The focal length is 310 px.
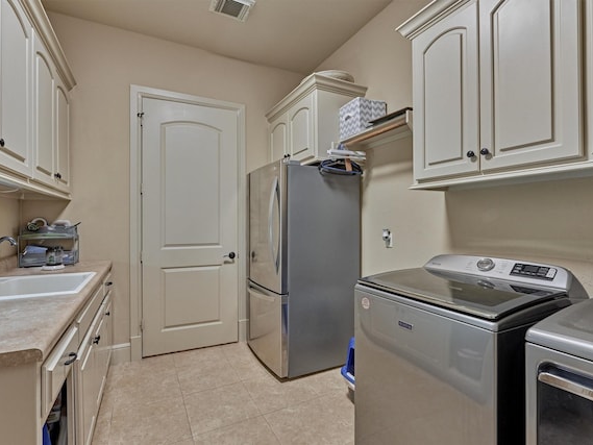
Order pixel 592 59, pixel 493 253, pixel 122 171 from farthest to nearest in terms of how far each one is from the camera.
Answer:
pixel 122 171
pixel 493 253
pixel 592 59

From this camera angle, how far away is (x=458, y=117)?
1467 mm

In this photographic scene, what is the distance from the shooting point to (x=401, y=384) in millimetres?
1343

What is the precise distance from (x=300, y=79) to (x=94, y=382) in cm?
329

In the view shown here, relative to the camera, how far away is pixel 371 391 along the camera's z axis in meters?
1.50

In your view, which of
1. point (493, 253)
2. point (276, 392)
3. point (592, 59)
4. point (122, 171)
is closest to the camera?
point (592, 59)

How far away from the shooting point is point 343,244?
2568 mm

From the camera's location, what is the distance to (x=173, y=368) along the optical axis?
2548mm

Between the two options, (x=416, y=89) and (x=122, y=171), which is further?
(x=122, y=171)

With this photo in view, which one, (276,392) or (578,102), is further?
(276,392)

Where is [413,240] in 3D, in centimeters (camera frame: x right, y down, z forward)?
(79, 12, 217)

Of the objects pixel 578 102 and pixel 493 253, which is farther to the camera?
pixel 493 253

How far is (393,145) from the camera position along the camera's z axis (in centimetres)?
232

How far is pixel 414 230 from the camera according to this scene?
2.16m

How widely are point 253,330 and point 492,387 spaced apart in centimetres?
213

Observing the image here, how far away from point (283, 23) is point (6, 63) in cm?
196

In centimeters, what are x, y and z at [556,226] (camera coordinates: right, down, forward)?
(114, 2, 143)

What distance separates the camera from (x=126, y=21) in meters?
2.53

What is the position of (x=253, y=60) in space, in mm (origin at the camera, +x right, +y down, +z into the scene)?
(-445, -1658, 3169)

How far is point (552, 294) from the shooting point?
1.25 m

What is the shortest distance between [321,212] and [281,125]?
1060 mm

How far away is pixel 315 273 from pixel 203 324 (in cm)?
129

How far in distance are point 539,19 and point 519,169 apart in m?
0.54
